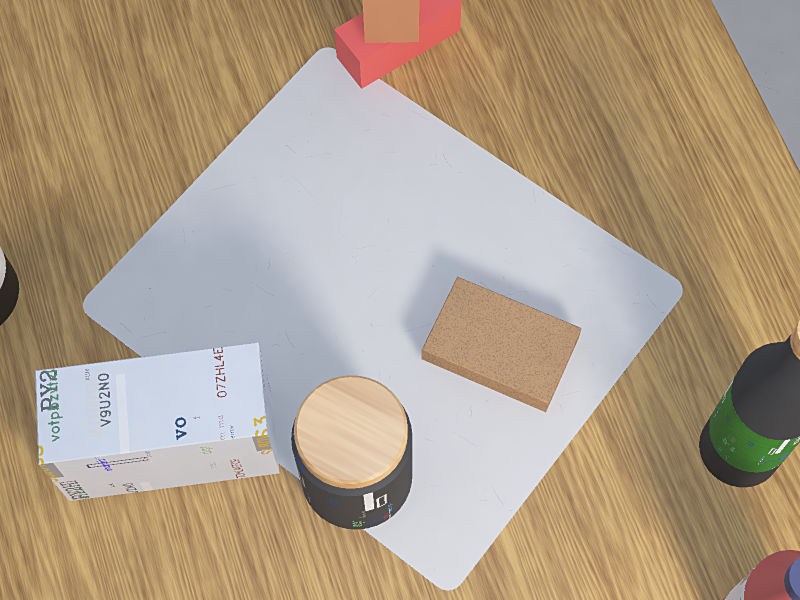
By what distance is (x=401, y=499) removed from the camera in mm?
1008

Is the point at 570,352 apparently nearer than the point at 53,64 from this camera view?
Yes

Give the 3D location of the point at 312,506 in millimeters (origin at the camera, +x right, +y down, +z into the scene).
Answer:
(-62, 147, 1017)

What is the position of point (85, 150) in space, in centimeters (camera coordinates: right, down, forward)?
(-25.4, -12.1, 115.1)

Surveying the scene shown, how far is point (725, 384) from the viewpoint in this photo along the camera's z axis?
106.9 cm

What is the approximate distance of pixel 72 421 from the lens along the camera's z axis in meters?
0.960

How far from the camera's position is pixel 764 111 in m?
1.160

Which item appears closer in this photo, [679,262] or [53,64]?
[679,262]

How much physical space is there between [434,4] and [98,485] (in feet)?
1.525

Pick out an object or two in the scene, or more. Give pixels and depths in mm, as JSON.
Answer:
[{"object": "block", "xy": [397, 54], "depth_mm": 1159}]

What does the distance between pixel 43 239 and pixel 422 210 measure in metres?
0.299

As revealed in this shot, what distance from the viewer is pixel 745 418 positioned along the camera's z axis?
92.9 centimetres

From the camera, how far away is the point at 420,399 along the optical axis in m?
1.064

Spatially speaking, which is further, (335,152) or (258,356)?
(335,152)

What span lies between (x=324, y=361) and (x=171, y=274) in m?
0.141

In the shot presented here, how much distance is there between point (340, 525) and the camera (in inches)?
39.97

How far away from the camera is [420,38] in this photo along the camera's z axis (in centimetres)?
116.1

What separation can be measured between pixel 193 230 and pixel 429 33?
252 millimetres
